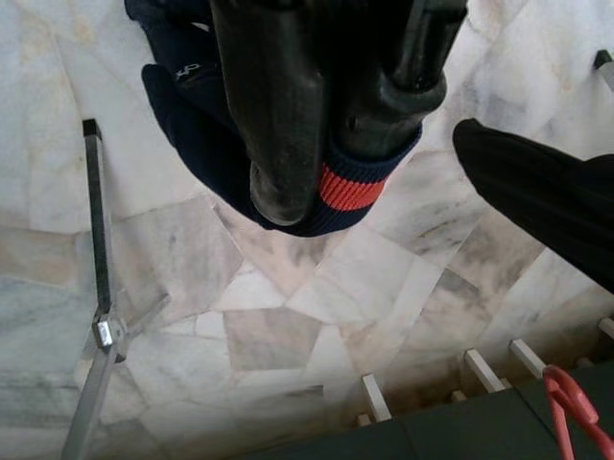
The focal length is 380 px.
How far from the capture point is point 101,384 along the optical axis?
0.463 meters

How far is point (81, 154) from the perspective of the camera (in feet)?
2.324

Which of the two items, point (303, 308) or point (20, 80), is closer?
point (20, 80)

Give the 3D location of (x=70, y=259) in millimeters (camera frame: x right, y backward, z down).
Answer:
(-508, -820, 51)

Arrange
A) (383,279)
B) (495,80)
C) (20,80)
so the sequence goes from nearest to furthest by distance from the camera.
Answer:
(20,80) → (495,80) → (383,279)

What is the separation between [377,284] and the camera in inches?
42.27

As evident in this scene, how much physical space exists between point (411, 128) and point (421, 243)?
100.8cm

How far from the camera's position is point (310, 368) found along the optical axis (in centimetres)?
120.5

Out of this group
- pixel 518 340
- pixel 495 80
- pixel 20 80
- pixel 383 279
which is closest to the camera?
pixel 20 80

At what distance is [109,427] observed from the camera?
1.119 meters

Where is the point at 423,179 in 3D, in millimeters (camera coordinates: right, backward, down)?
(283, -921, -135)

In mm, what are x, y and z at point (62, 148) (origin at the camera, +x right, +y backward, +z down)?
(-445, -694, -160)

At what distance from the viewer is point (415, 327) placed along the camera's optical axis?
122.4 cm

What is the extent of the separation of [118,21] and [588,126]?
1083 mm

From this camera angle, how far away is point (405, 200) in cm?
94.1

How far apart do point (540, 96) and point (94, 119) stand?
950 millimetres

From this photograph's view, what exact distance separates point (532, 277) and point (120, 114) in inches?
49.79

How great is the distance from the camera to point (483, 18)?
751 mm

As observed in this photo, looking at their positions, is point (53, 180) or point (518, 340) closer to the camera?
point (53, 180)

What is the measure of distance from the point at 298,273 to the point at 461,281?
1.726ft

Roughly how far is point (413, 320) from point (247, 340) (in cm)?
52.1

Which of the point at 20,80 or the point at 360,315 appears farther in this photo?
the point at 360,315

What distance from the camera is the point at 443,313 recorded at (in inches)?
48.13
